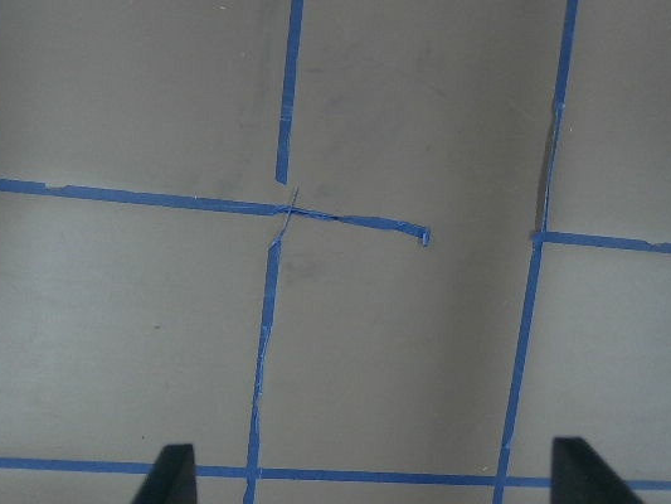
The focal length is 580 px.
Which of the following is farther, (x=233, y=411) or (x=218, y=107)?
(x=233, y=411)

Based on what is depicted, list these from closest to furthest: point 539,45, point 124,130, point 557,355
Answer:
point 124,130 → point 539,45 → point 557,355

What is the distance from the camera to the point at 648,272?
551 millimetres

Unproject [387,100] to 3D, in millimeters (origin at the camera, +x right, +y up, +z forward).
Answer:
(44, 129, 495)

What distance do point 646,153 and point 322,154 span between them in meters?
0.296

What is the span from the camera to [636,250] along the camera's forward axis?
546 millimetres

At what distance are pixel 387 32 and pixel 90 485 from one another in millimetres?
466

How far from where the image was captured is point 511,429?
21.90 inches

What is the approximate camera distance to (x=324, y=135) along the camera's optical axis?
0.492 m

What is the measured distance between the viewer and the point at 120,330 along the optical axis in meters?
0.493

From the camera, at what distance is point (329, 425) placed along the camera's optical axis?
0.531 meters

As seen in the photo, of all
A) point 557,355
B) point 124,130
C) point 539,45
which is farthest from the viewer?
point 557,355

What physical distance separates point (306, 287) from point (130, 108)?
20.8 centimetres

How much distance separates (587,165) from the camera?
1.730ft

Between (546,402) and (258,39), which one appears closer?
(258,39)

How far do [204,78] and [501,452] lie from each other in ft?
1.418

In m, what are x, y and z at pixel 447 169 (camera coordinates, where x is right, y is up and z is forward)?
(0.098, 0.072, 0.511)

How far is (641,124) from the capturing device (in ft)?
1.734

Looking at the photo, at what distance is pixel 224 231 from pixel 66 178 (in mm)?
134

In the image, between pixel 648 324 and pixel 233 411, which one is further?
pixel 648 324

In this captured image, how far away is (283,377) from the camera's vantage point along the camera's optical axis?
0.519 meters

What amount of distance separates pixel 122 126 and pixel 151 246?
10.0 centimetres

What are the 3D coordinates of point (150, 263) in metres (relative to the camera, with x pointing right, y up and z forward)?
(-0.155, -0.010, 0.489)
